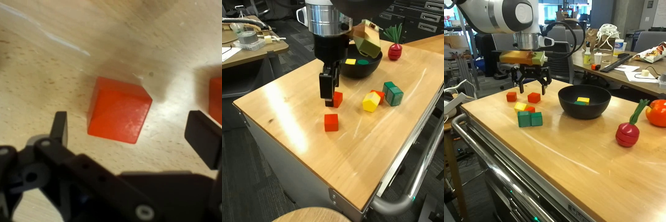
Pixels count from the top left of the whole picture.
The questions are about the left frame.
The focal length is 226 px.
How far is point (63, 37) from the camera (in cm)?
15.8
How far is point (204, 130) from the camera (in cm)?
13.9
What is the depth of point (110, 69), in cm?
16.9
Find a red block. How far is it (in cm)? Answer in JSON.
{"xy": [119, 114], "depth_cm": 15.2}
